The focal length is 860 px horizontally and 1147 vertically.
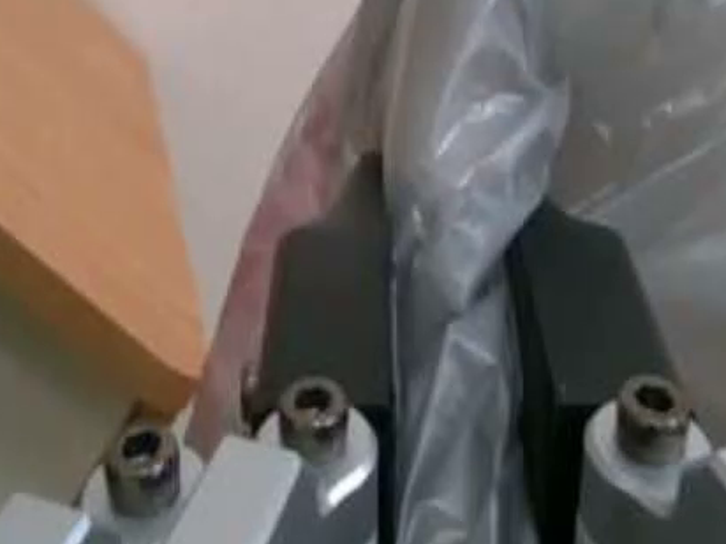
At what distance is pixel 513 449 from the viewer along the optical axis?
0.115 meters

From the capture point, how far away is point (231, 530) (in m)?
0.082

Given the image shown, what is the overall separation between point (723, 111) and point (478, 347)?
2.30 inches

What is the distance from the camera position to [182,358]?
28.4 cm

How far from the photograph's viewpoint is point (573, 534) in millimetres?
106

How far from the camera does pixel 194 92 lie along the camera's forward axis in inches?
23.13

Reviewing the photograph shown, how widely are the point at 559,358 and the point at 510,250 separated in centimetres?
2.3

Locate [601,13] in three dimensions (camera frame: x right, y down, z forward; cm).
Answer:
(3.8, -3.1, 13.6)

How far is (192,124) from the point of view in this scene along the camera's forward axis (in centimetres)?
59.4

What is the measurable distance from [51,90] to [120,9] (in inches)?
8.19

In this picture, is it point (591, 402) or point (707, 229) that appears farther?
point (707, 229)

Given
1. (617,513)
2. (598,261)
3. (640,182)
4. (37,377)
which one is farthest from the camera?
(37,377)

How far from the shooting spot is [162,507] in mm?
93

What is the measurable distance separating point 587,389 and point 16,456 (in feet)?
0.722

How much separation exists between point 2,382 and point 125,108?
19.6 cm

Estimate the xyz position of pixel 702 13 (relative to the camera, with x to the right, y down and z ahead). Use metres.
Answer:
(0.055, -0.032, 0.138)

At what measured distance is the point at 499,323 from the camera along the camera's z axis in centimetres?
11.9

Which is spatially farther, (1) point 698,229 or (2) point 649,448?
(1) point 698,229

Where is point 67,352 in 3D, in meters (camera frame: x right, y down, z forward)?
(-0.090, 0.018, 0.263)

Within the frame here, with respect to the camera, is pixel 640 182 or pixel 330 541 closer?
pixel 330 541

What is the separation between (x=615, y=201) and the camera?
14.4 centimetres

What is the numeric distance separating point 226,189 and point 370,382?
52.4cm

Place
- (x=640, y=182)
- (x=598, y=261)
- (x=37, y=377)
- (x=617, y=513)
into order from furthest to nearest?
(x=37, y=377) > (x=640, y=182) > (x=598, y=261) > (x=617, y=513)
